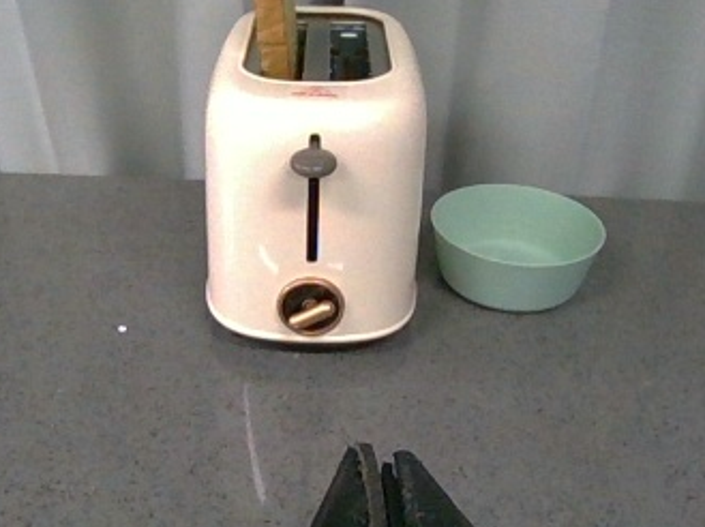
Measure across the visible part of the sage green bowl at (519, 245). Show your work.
Real size: about 11.5 cm
Edge pixels: (438, 248), (598, 248)
Size in the image = 598 - 438 = 160 px
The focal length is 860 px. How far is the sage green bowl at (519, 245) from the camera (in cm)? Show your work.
Depth = focal length * real size / size in the image = 860 * 11.5 / 160 = 61.8 cm
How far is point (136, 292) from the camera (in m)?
0.603
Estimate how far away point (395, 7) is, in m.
0.663
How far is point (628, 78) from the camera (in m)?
0.692
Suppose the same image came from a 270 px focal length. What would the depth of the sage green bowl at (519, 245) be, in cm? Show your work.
Depth = focal length * real size / size in the image = 270 * 11.5 / 160 = 19.4 cm
